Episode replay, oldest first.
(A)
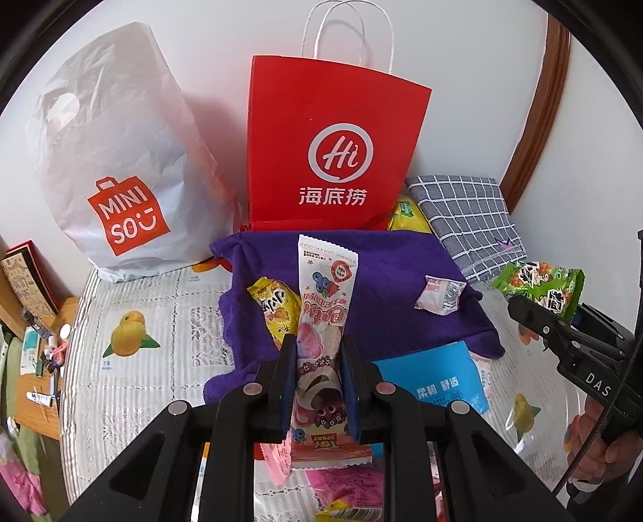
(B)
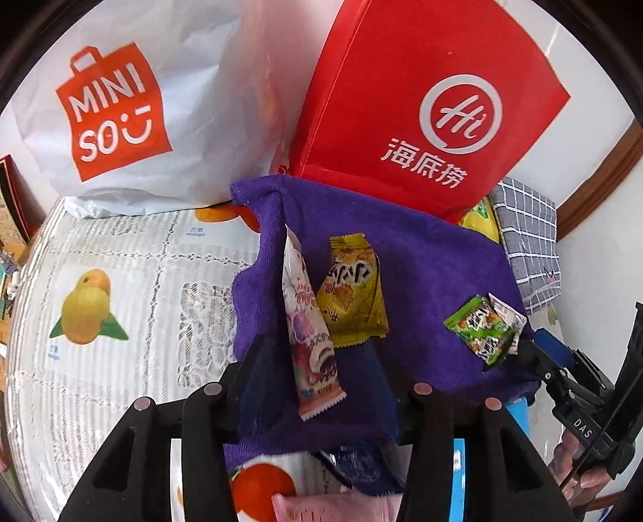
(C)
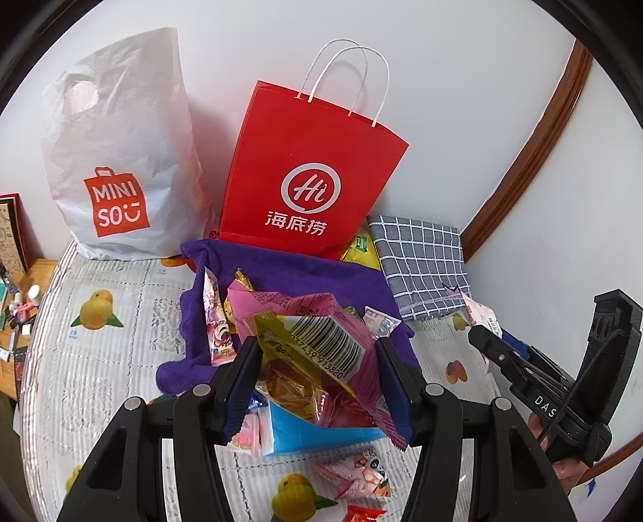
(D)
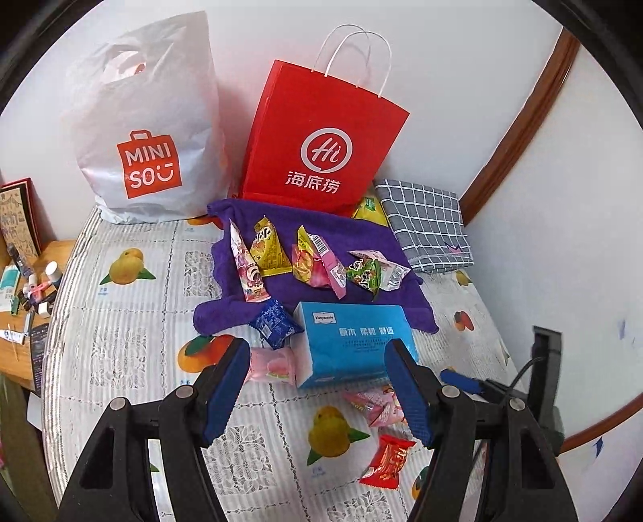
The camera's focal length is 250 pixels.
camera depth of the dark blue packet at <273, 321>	26.6 centimetres.
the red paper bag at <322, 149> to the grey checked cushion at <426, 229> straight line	34.9 centimetres.
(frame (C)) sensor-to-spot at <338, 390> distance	10.6 centimetres.
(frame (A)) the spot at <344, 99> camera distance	22.2 centimetres.
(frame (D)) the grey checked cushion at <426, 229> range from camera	56.4 centimetres.
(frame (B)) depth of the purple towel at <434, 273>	25.6 centimetres.
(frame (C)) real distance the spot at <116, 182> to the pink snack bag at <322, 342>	29.7 centimetres.
